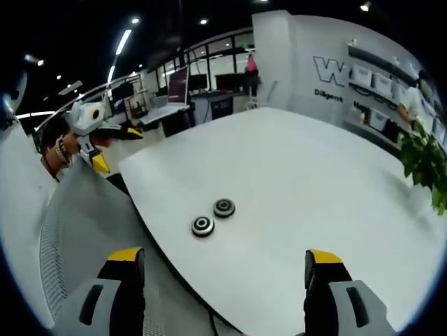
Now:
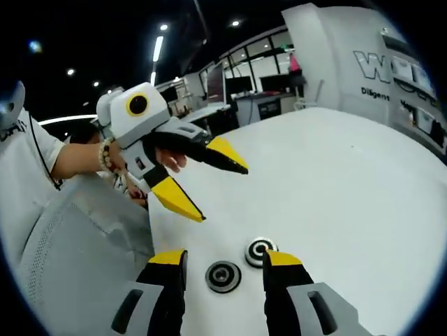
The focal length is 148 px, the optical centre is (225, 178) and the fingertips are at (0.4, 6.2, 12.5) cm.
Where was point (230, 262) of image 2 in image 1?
[205, 215]
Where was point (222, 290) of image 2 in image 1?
[202, 233]
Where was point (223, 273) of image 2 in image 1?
[202, 222]
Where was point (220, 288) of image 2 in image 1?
[201, 232]
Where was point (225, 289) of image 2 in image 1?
[205, 232]
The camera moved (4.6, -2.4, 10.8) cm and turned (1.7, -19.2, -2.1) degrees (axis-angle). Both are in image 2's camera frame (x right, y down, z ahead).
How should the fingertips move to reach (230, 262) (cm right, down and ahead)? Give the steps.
Match in image 1: (205, 215)
Lens distortion: too large to triangulate
Depth by eye ≈ 16.0 cm
Right of the camera ≈ 0.6 cm
Down from the camera ≈ 10.3 cm
Offset = (right, down, depth) - fingertips = (0.6, 10.3, 16.0) - (0.4, 6.2, 12.5) = (0.2, 4.1, 3.5) cm
Between the fingers? no
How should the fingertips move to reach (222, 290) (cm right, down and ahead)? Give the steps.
Match in image 1: (202, 233)
Lens distortion: too large to triangulate
Depth by eye ≈ 13.5 cm
Right of the camera ≈ -0.3 cm
Down from the camera ≈ 12.9 cm
Offset = (right, down, depth) - fingertips = (-0.3, 12.9, 13.5) - (0.4, 6.2, 12.5) = (-0.7, 6.7, 1.0) cm
Between the fingers? no
